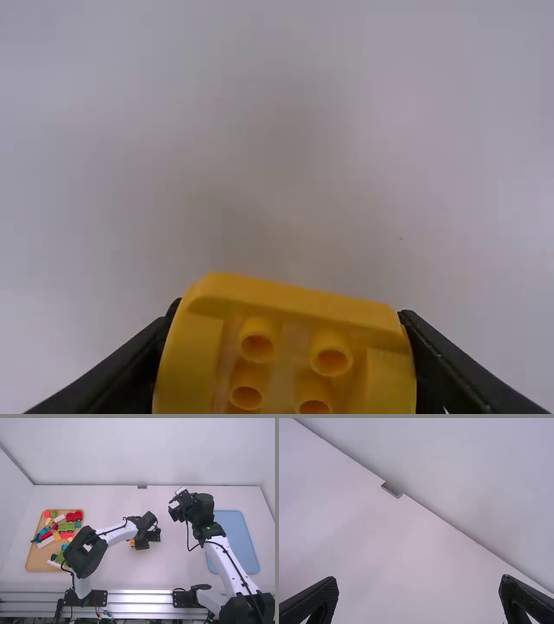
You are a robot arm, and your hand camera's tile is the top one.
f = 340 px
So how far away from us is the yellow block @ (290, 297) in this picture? 8.1 cm
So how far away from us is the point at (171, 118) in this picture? 12.8 cm
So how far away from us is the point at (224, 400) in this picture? 8.0 cm
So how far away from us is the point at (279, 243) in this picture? 13.9 cm
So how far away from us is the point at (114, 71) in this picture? 12.5 cm
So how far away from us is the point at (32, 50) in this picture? 12.4 cm
